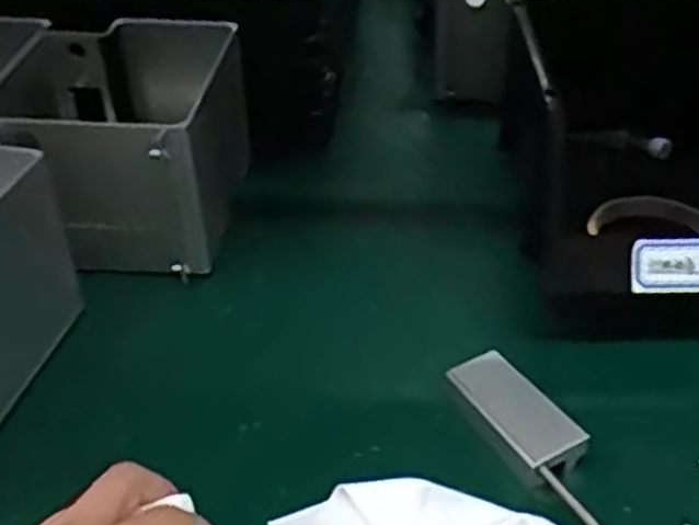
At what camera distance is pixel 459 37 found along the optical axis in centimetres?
70.1

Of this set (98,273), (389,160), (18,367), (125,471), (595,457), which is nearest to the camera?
(125,471)

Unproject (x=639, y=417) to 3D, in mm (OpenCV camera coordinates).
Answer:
(158, 84, 471)

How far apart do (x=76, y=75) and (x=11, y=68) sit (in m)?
0.070

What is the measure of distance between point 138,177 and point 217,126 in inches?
2.26

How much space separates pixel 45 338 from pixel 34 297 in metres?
0.028

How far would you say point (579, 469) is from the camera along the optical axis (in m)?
0.438

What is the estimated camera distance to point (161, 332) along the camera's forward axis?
21.47 inches

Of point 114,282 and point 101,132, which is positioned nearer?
point 101,132

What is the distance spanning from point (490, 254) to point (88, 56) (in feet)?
1.014

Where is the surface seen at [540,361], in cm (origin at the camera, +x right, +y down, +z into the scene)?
(11.2, 5.8, 50.8)

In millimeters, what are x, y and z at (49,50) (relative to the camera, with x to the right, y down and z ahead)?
(-198, -140, 597)

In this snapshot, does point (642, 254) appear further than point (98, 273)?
No

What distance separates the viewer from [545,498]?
0.428 m

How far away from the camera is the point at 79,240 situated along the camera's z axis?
1.723 feet

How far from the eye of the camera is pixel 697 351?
506mm

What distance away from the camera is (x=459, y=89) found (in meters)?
0.728

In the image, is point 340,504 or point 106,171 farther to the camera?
point 106,171

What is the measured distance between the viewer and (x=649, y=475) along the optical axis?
434mm

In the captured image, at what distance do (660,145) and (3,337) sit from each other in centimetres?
46.7

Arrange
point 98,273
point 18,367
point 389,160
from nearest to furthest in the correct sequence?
point 18,367 → point 98,273 → point 389,160

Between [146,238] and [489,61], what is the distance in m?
0.340

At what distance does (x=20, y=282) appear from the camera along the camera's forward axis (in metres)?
0.483
